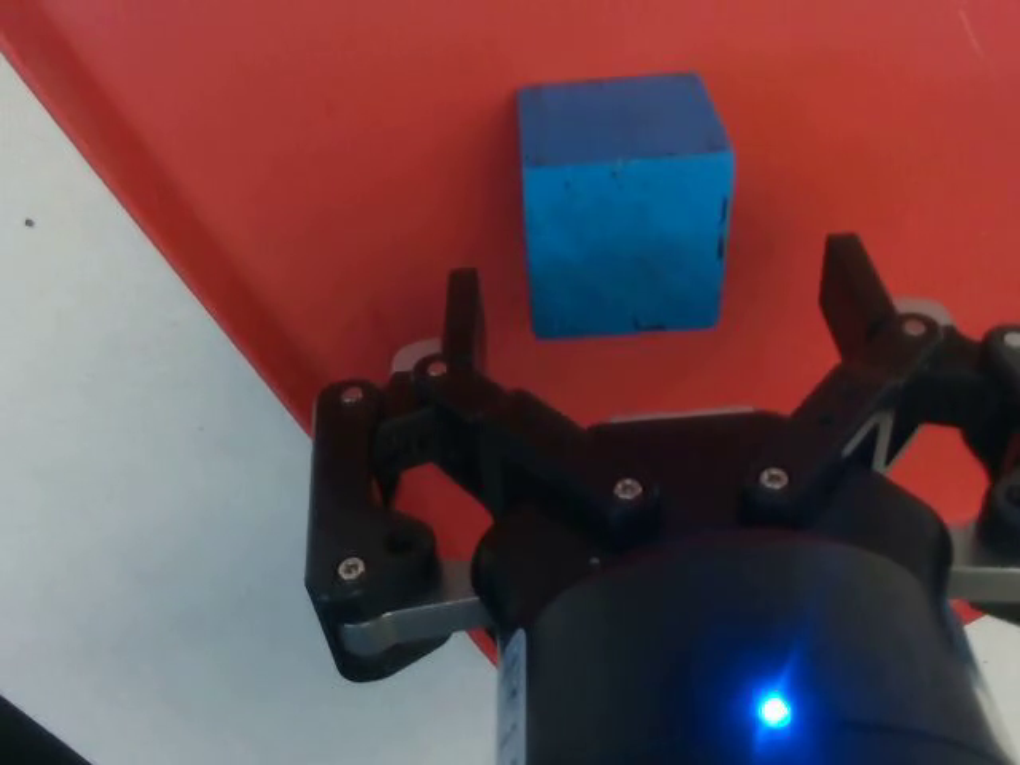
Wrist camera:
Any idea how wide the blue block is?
0.047 metres.
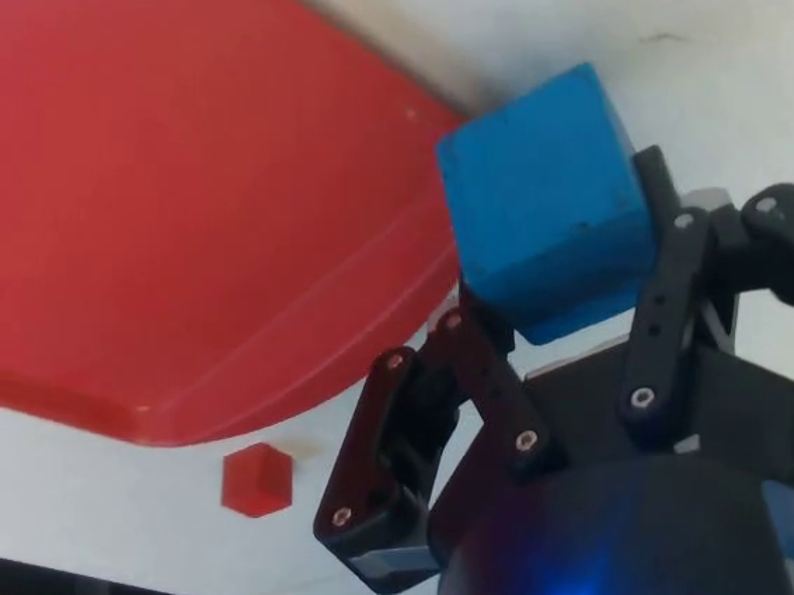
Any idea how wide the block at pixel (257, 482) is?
0.038 metres.
